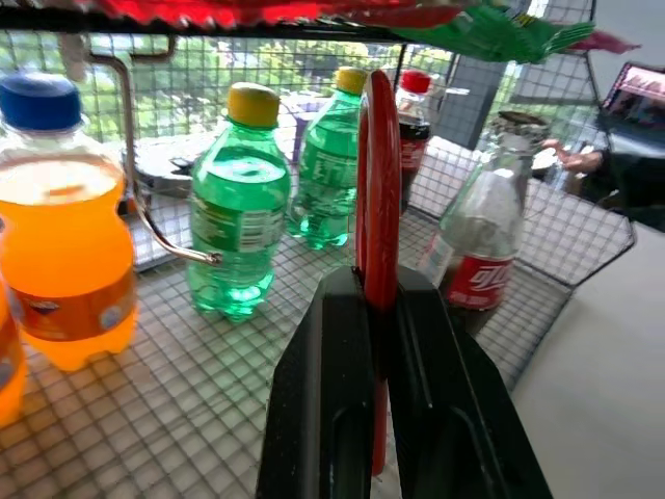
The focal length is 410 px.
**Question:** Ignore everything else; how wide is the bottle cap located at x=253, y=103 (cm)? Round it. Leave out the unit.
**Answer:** 3

